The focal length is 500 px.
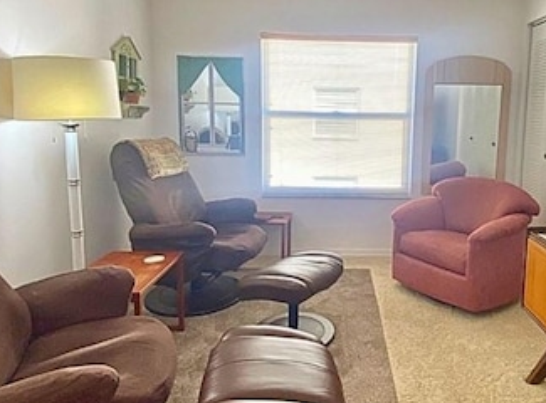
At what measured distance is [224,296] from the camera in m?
3.56

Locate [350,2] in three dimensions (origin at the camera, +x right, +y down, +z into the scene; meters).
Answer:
(0.66, -1.70, 4.08)

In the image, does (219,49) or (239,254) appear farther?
(219,49)

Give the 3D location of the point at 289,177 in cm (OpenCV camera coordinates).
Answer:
(17, -23, 454)

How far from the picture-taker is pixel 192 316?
3.37 m

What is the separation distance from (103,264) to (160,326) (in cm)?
107

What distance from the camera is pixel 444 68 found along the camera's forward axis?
410cm

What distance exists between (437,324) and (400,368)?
23.3 inches

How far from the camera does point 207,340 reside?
10.0ft

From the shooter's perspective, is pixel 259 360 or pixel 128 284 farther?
pixel 128 284

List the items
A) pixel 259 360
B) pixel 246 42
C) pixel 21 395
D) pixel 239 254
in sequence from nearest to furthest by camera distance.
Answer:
pixel 21 395
pixel 259 360
pixel 239 254
pixel 246 42

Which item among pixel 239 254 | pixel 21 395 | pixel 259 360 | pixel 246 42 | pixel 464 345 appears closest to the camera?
pixel 21 395

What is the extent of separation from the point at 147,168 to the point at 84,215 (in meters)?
0.47

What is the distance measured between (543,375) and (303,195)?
8.30 feet

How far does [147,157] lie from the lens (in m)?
3.52

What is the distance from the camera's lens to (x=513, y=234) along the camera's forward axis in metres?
3.06

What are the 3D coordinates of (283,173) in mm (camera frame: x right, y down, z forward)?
(114, -261, 4544)

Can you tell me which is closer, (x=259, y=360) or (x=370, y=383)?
(x=259, y=360)

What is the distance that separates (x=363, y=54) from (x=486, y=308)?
92.2 inches

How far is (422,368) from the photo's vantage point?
2.59 meters

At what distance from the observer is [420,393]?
2375 millimetres

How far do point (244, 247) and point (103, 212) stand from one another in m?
1.04

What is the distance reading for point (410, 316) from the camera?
320cm
